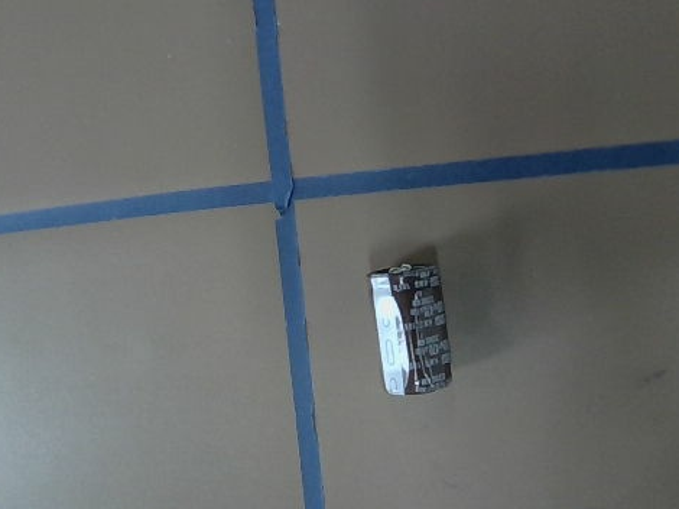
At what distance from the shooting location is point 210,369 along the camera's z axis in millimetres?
323

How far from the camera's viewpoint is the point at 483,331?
29.5cm

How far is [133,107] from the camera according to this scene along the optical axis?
1.043 feet

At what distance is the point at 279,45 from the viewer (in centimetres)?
30.2

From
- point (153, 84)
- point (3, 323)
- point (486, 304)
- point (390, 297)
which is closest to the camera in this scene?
point (390, 297)

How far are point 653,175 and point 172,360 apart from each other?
231 mm

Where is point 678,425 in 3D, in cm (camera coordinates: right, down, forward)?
(14.2, 7.2, 28.2)

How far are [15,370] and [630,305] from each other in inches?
11.85

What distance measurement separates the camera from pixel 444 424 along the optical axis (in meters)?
0.302

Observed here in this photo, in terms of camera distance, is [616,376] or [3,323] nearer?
[616,376]

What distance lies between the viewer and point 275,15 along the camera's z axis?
30.1 cm

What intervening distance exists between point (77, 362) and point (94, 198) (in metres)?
0.084

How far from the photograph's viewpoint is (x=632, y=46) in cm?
27.4

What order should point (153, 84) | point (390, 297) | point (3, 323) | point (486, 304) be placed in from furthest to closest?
point (3, 323), point (153, 84), point (486, 304), point (390, 297)

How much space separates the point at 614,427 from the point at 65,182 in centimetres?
27.9

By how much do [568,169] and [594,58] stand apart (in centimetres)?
4.5

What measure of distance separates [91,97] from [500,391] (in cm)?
23.5

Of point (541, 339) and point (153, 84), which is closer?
point (541, 339)

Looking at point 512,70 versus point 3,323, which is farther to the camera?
point 3,323

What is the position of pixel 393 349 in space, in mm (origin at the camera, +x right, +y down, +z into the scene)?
(22, 39, 273)

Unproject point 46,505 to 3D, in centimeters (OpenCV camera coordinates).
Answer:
(-15.7, 13.5, 34.7)

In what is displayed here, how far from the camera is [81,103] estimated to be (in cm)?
32.3

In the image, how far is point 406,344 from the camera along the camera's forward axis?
0.889 ft
